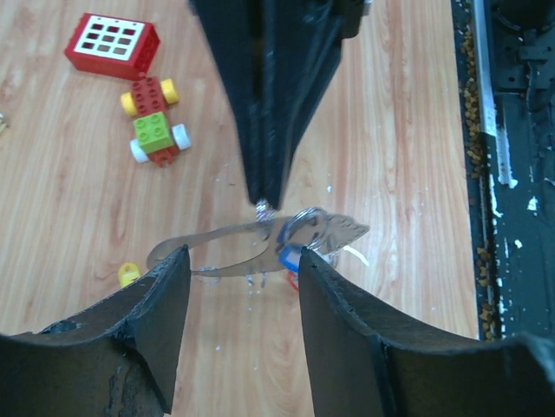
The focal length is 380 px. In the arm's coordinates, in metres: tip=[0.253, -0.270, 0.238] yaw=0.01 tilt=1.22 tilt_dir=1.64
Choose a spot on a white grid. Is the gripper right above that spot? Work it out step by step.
White grid: pixel (109, 36)
Spot straight below the gripper: (281, 305)
Offset right in the image ~ -0.197 m
Offset up in the image ~ 0.309 m
Image right, in the arm's axes = (cos(yaw), sin(yaw)) = (cos(0.01), sin(0.01)) = (1.000, 0.010)
Image up, in the arm's axes = (-sin(yaw), cos(yaw)) = (-0.010, 1.000)
Move = offset right * image right + offset up * image up = -0.197 * (1.000, 0.010) + 0.309 * (-0.010, 1.000) = (-0.200, 0.307) m
Target = tip + move = (0.253, -0.270) + (-0.200, 0.307) = (0.053, 0.037) m
Distance to move = sqrt((-0.200)**2 + 0.307**2) = 0.366 m
Lined up (within 0.02 m)? 0.366 >= 0.02, so no
